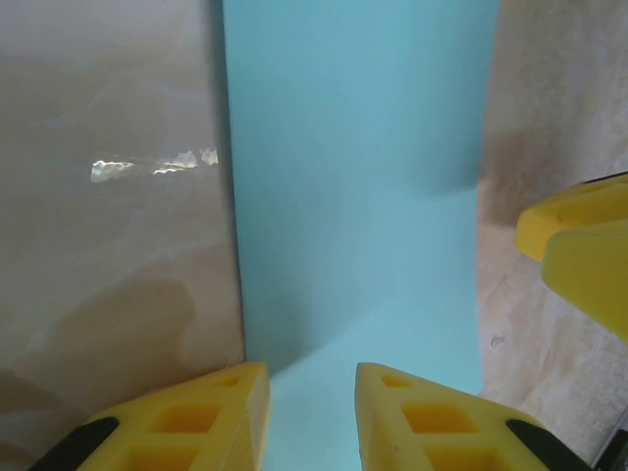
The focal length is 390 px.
The distance of the paper located at (353, 196) from the spot at pixel (175, 411) is about 6.4 centimetres.
The depth offset of the spot at pixel (591, 339) relative to the paper located at (353, 196) is 17.1 centimetres.
From the viewpoint of this photo, the spot at pixel (175, 411) is 7.0 centimetres away.
In this image, the depth of the spot at pixel (67, 345) is roughly 6.6 centimetres.
In this image, the depth of the spot at pixel (37, 277) is roughly 6.2 centimetres.
The estimated depth of the spot at pixel (549, 341) from the camera is 21.9 centimetres.
